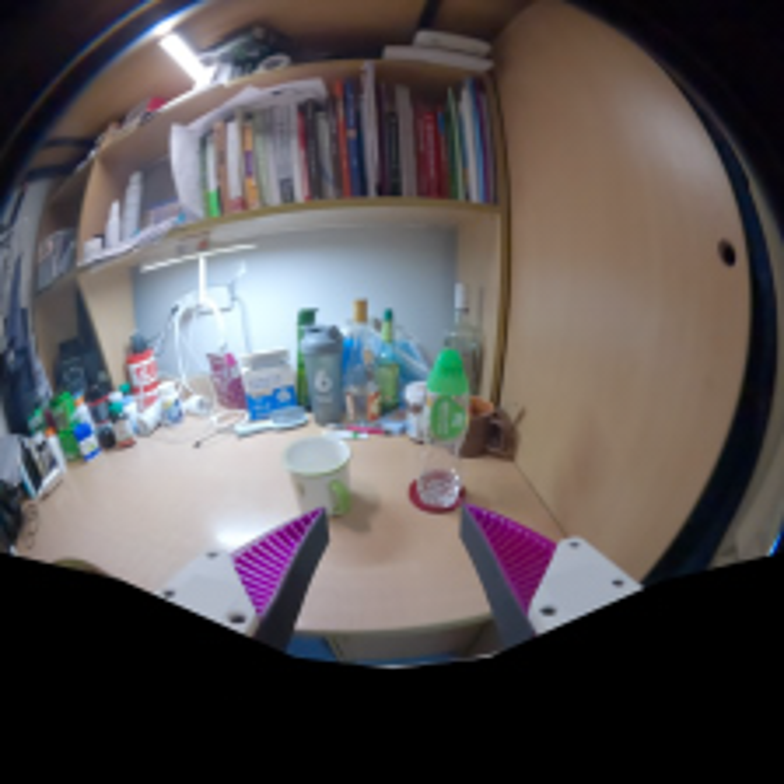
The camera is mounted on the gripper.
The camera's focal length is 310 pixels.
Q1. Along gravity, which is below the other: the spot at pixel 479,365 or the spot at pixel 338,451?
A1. the spot at pixel 338,451

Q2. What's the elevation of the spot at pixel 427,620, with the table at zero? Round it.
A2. approximately 0 cm

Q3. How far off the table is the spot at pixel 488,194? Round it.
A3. approximately 49 cm

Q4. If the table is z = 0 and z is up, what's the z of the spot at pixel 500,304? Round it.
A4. approximately 28 cm

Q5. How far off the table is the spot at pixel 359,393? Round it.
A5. approximately 8 cm

